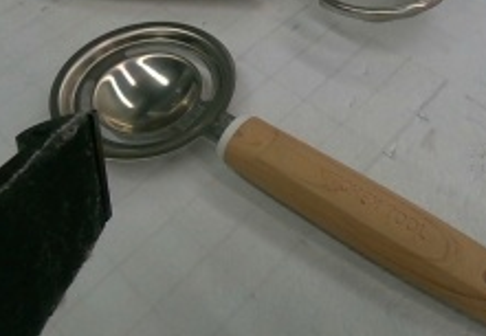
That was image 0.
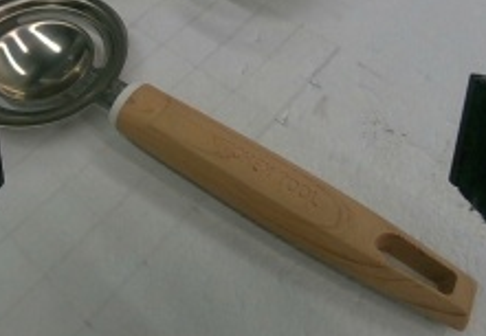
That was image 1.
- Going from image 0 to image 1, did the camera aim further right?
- yes
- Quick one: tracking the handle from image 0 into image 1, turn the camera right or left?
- left
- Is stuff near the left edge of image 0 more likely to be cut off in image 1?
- yes
